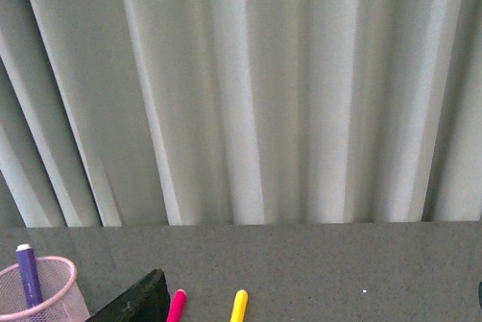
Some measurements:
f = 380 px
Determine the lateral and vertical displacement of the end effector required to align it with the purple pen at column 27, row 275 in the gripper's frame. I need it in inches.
10.7 inches to the left; 7.5 inches down
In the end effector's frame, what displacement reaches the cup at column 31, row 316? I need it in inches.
9.7 inches to the left; 8.0 inches down; 6.8 inches forward
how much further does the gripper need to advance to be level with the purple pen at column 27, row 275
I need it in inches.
8.5 inches
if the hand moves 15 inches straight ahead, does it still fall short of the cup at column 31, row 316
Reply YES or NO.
NO
